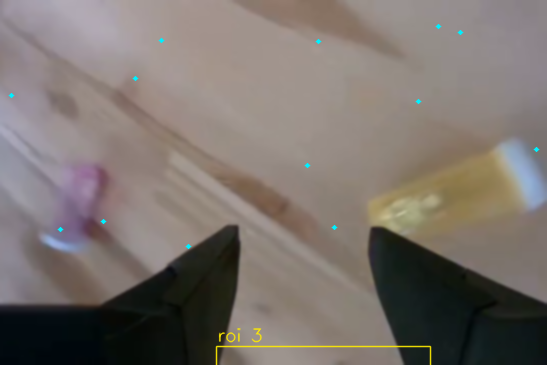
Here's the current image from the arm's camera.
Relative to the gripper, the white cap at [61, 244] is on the left.
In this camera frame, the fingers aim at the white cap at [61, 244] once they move down.
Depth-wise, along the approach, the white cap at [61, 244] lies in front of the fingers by 5.5 inches.
